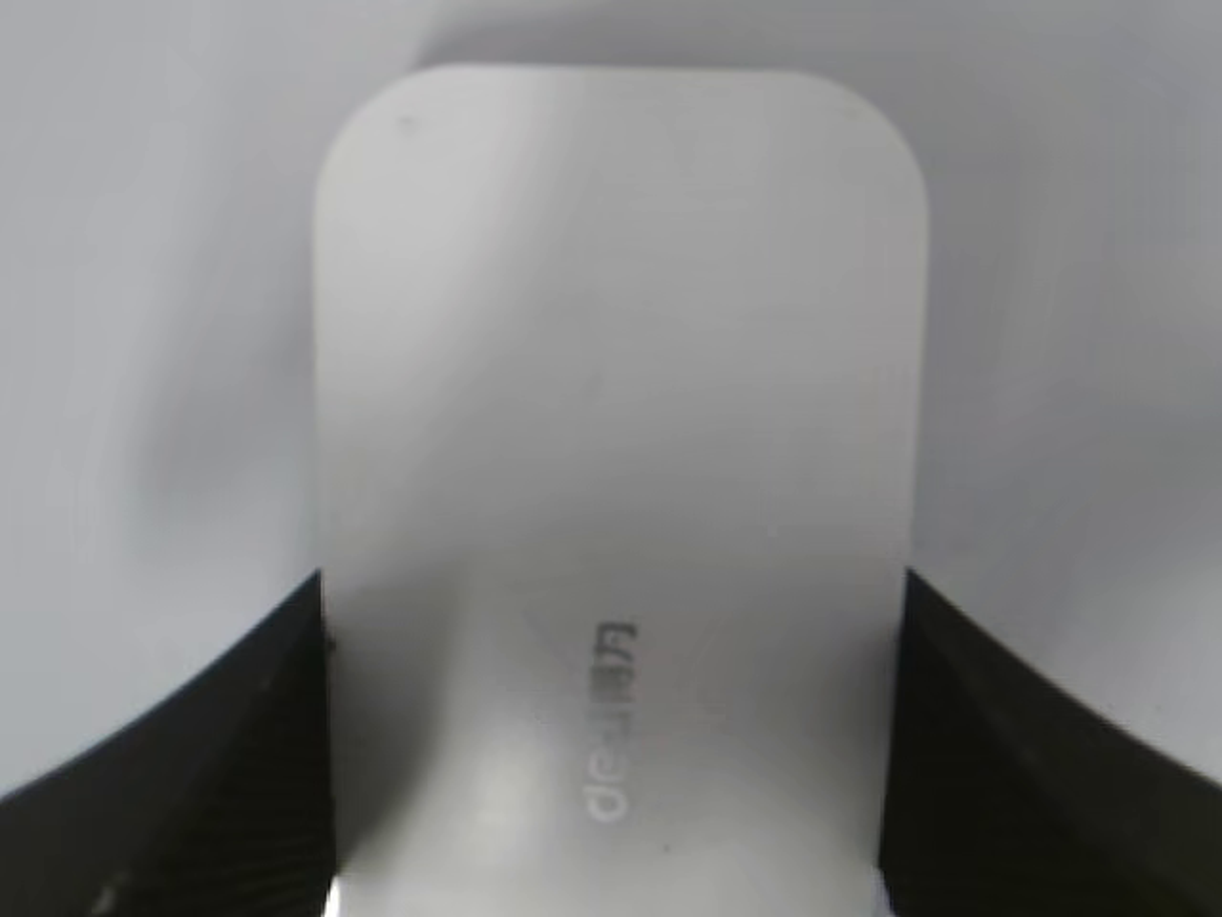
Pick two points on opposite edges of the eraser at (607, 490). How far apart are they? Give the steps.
True size ≈ 6.3 cm
Edge pixels: (319, 490), (911, 490)
Size in pixels = 911 − 319 = 592 px
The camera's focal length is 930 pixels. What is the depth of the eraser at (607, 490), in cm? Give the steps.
Depth = focal length × true size ÷ size in pixels = 930 × 6.3 ÷ 592 = 9.9 cm
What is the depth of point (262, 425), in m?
0.13
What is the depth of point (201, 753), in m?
0.07
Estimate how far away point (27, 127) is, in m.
0.12
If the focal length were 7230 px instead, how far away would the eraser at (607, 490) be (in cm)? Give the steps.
Depth = focal length × true size ÷ size in pixels = 7230 × 6.3 ÷ 592 = 76.9 cm
